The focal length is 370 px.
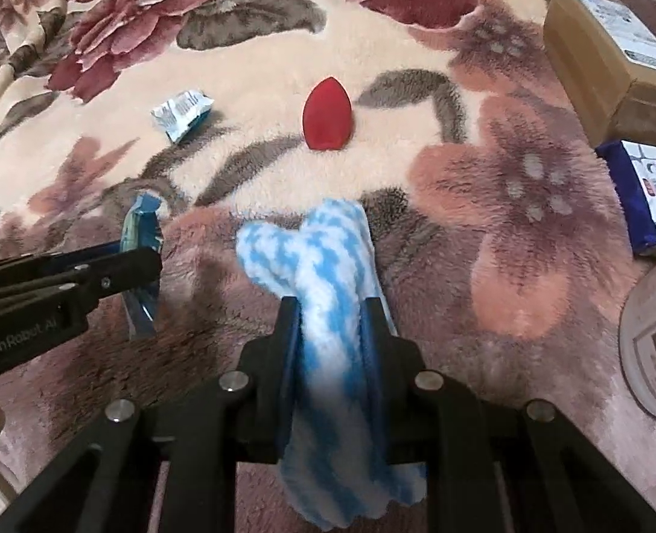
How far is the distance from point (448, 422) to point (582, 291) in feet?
0.564

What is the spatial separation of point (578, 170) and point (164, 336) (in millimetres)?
316

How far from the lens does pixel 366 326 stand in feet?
0.341

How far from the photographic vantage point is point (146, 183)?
0.950 ft

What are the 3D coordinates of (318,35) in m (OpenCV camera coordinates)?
(-0.010, -0.236, 0.329)

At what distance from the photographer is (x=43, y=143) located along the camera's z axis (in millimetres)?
406

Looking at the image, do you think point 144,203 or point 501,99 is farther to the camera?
point 501,99

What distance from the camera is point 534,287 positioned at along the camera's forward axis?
0.192 m

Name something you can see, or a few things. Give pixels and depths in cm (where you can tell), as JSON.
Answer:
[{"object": "silver-blue packet", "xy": [183, 113], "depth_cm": 28.4}, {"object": "dark blue tissue pack", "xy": [652, 194]}, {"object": "blue-and-white fluffy cloth", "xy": [326, 273]}, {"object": "red egg-shaped sponge", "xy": [326, 123], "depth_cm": 26.3}, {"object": "cardboard box", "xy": [616, 61], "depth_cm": 17.6}]

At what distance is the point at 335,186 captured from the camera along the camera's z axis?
25.8 centimetres

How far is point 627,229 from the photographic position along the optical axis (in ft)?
0.644

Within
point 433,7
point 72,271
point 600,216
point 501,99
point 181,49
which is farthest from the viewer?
point 181,49

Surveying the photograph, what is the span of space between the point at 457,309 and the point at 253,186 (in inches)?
6.70

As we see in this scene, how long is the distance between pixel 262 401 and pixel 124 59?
63.5 cm

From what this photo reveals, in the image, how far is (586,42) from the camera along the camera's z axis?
0.209 metres

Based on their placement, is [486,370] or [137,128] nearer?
[486,370]

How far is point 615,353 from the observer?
16.3cm

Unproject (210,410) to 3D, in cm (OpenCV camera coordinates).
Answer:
(-2.4, 3.1, 7.1)
